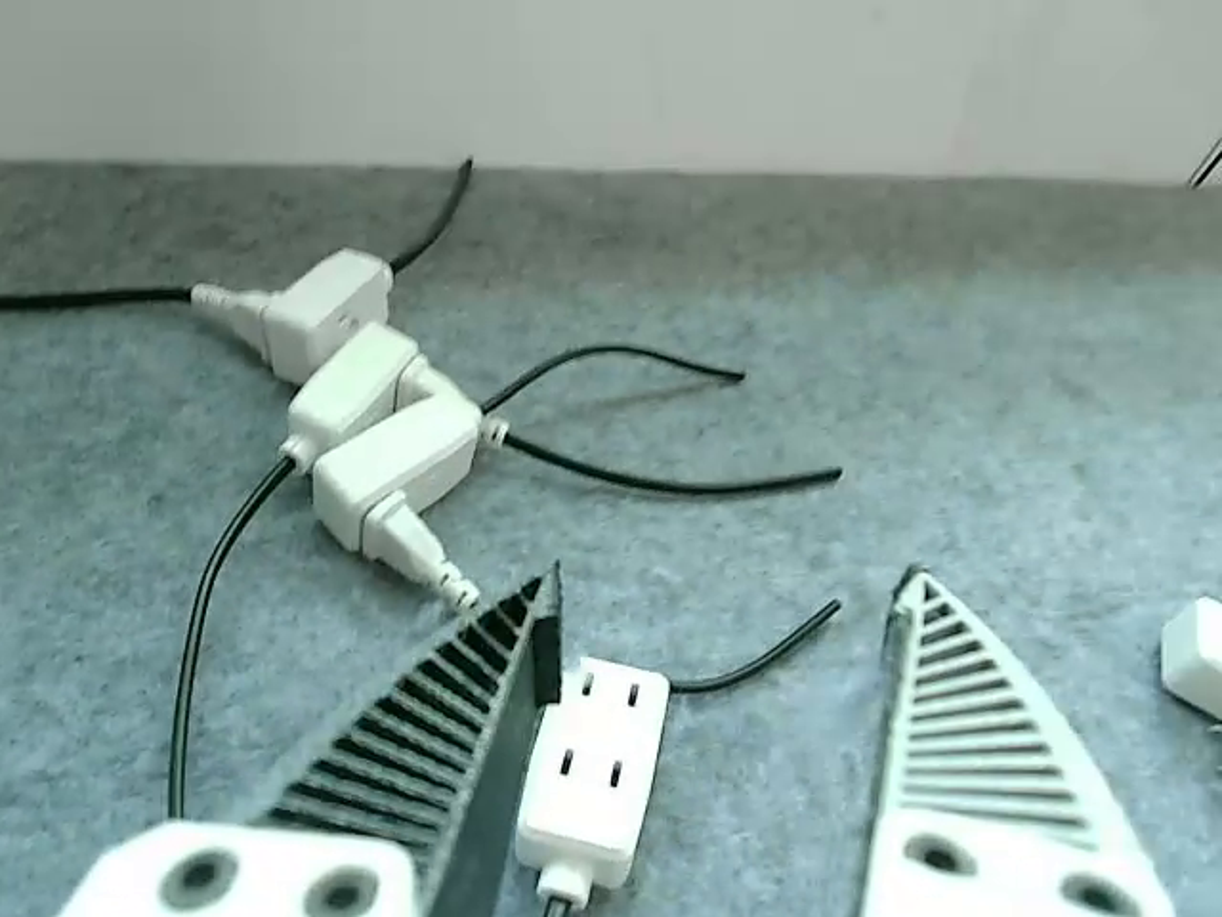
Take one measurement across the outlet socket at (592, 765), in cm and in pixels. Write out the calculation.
Physical size ≈ 4.8 cm
Edges: (569, 860), (618, 663)
Apparent size = √((618 - 569)² + (860 - 663)²) = 203 px
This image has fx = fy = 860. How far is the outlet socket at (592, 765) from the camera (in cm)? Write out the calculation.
Distance = focal length × physical size / apparent size = 860 × 4.8 / 203 = 20.3 cm
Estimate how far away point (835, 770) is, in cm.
23.7
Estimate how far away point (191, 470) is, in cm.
27.1
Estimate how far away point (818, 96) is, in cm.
46.7
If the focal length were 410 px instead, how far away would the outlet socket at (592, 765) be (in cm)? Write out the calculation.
Distance = focal length × physical size / apparent size = 410 × 4.8 / 203 = 9.7 cm
